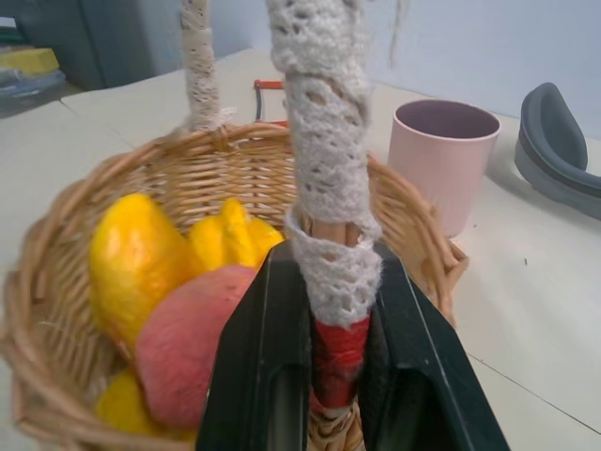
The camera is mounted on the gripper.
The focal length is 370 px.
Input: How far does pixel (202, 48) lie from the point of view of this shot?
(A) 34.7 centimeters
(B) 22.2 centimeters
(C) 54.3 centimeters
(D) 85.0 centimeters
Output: B
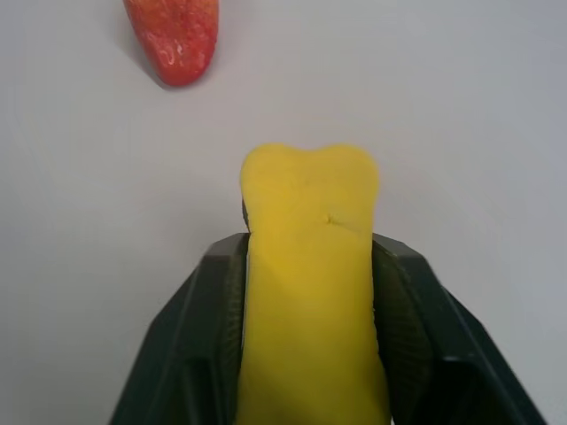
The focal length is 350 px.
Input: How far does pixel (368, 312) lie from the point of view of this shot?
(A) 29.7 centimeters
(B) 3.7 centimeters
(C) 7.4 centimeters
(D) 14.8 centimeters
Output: C
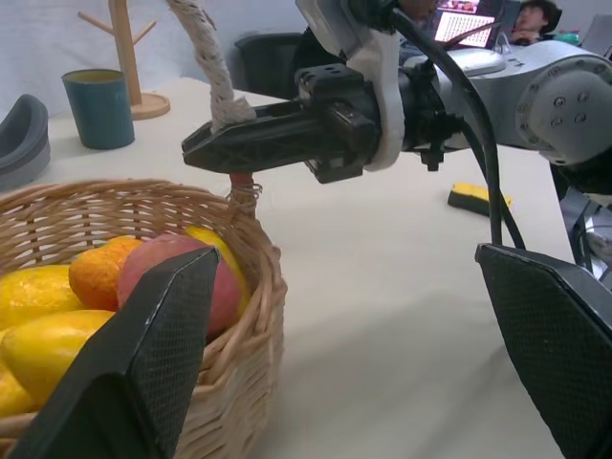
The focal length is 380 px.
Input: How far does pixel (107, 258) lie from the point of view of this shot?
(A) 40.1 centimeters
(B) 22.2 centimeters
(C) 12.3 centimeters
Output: B
